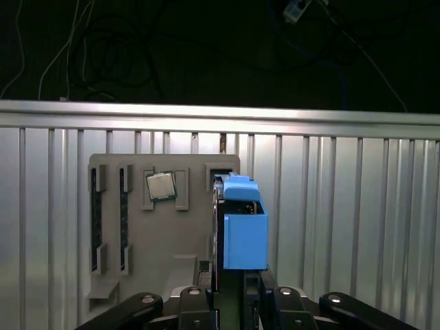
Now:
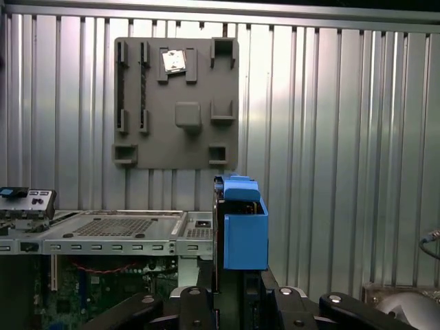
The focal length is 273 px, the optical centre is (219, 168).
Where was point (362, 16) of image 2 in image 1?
[384, 121]
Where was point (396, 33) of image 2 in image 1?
[426, 141]
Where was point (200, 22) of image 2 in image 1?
[193, 132]
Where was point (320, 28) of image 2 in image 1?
[337, 137]
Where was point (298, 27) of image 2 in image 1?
[310, 136]
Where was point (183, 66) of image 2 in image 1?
[172, 192]
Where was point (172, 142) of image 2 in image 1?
[160, 279]
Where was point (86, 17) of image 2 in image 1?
[56, 129]
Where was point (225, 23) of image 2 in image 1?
[222, 133]
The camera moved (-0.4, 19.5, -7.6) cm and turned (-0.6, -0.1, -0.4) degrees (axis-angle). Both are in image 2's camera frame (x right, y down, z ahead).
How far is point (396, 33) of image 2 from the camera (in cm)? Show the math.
Match in image 1: (426, 141)
Lens distortion: small
Without the rotation = (426, 141) rotated by (0.6, 0.1, 0.4) degrees = (427, 140)
Parallax in y = 140 - 33 = 107 px
Pixels from centre = 140 - 168 = -28 px
Depth = (focal length * move down - pixels from centre * move ahead) / parallax = (273 * 19.5 - (-28) * (-7.6)) / 107 = (5323.5 - 212.8) / 107 = 5110.7 / 107 = 47.8 cm
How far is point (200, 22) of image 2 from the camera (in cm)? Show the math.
Match in image 1: (193, 132)
Lens distortion: small
Without the rotation = (193, 132) rotated by (0.6, 0.1, 0.4) degrees = (194, 129)
Parallax in y = 129 - 22 = 107 px
Pixels from centre = 129 - 168 = -39 px
Depth = (focal length * move down - pixels from centre * move ahead) / parallax = (273 * 19.5 - (-39) * (-7.6)) / 107 = (5323.5 - 296.4) / 107 = 5027.1 / 107 = 47.0 cm
